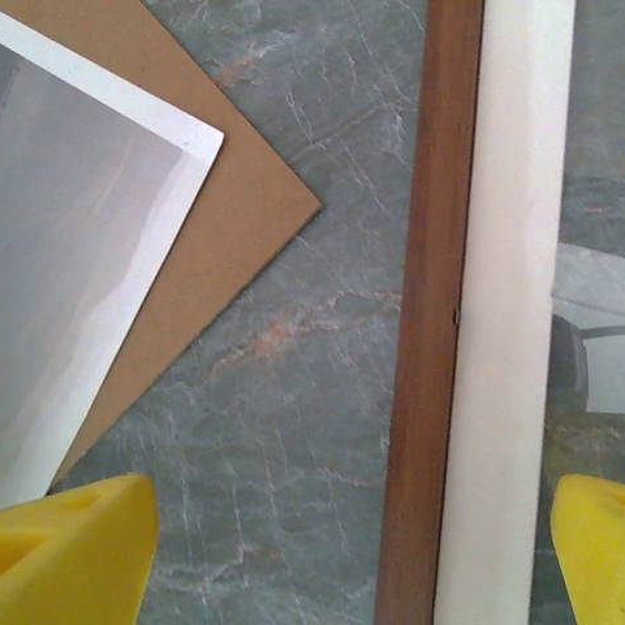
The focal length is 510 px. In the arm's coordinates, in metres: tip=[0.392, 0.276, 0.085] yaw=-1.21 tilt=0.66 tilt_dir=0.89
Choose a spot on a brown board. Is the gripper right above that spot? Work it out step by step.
Brown board: pixel (253, 205)
Spot straight below the gripper: (422, 453)
Gap right in the image: about -0.061 m
Gap up in the image: about 0.080 m
Image right, in the arm's axes = (cos(yaw), sin(yaw)) = (cos(-1.21), sin(-1.21)) = (0.353, -0.936)
Image up, in the arm's axes = (-sin(yaw), cos(yaw)) = (0.936, 0.353)
Move = gap right * image right + gap up * image up = -0.061 * (0.353, -0.936) + 0.080 * (0.936, 0.353) = (0.053, 0.085) m
Target = tip + move = (0.392, 0.276) + (0.053, 0.085) = (0.445, 0.361) m
Distance to move = sqrt(0.053^2 + 0.085^2) = 0.100 m
Lined up (within 0.02 m)? 0.100 >= 0.02, so no
